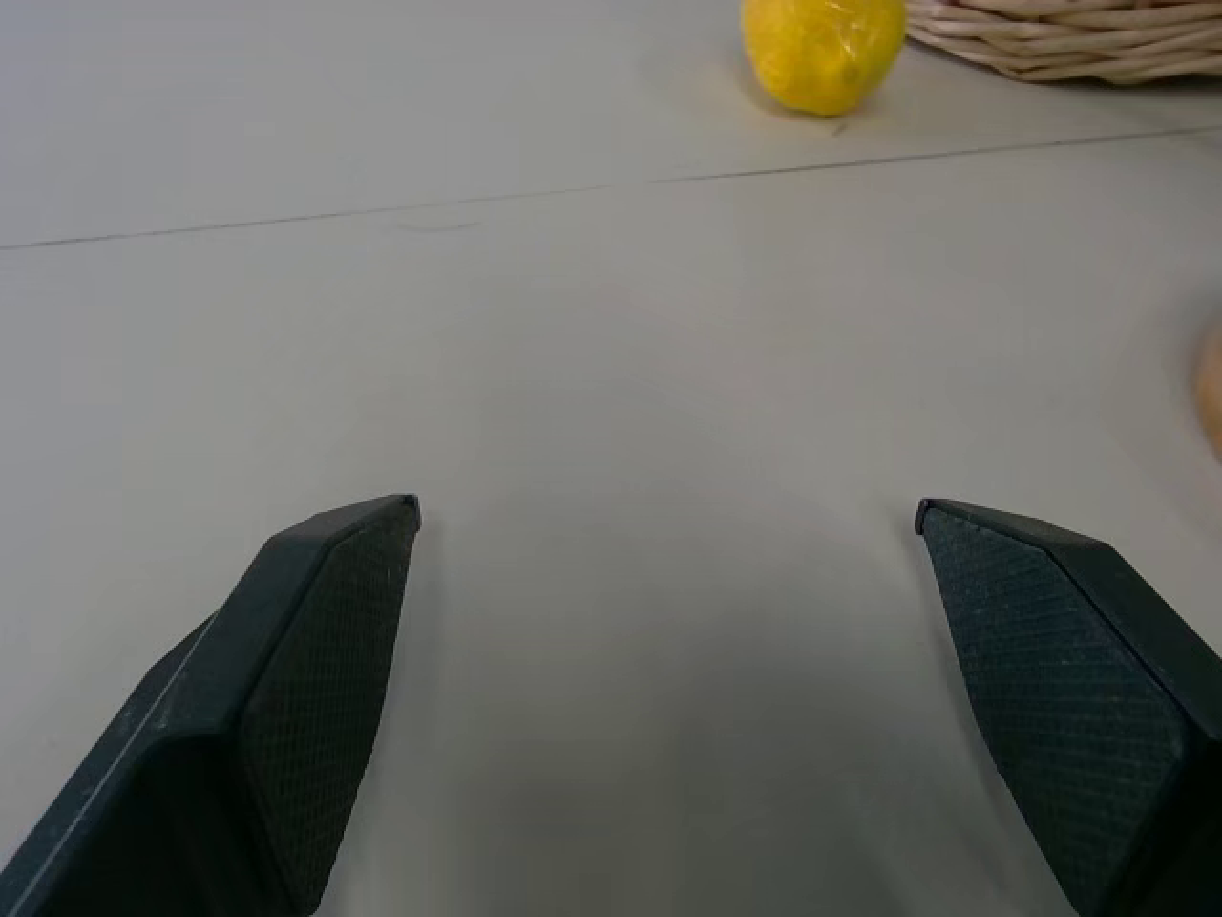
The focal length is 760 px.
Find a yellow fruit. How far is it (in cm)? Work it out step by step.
Position in the image: (821, 46)
Endpoints: (749, 59), (894, 59)
Apparent span = 894 - 749 = 145 px
Actual span ≈ 4.4 cm
Distance = focal length · actual span / apparent span = 760 · 4.4 / 145 = 23.1 cm
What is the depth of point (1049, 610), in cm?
7.3
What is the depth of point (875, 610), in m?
0.108
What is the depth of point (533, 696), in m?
0.097
